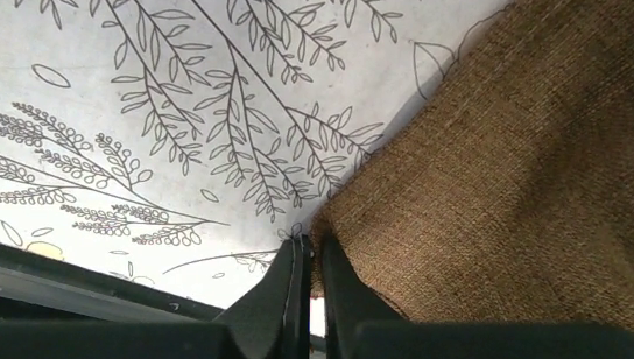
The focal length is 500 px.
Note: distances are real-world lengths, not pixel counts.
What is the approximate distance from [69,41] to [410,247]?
0.337 feet

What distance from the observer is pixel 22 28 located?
0.334 ft

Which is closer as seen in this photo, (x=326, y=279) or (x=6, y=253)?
(x=326, y=279)

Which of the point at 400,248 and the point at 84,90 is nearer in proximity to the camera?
the point at 84,90

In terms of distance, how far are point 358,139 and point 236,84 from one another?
0.033 meters

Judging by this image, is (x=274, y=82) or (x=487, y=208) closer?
(x=274, y=82)

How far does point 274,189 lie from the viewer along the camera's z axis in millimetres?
134

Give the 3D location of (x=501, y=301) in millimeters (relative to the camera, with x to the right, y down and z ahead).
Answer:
(50, 33, 135)

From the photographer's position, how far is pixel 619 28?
0.351 ft

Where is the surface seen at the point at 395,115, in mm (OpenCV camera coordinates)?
(19, -15, 121)

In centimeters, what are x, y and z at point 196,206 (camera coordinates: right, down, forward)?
(-3.3, 0.7, 13.7)

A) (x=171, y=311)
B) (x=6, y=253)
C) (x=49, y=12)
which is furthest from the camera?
(x=171, y=311)

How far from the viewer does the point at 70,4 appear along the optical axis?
9.9cm

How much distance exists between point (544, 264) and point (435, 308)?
0.037 metres

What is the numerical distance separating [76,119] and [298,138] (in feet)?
0.171

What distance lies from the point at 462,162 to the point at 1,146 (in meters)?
0.114

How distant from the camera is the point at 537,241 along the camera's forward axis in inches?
5.06

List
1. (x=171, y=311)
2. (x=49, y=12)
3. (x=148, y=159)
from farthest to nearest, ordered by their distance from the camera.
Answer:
(x=171, y=311)
(x=148, y=159)
(x=49, y=12)

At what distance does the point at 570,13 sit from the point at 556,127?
1.13 inches

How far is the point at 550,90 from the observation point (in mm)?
117

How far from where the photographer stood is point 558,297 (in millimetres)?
122

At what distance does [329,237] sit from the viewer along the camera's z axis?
0.465ft

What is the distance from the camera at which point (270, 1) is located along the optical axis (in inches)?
3.97
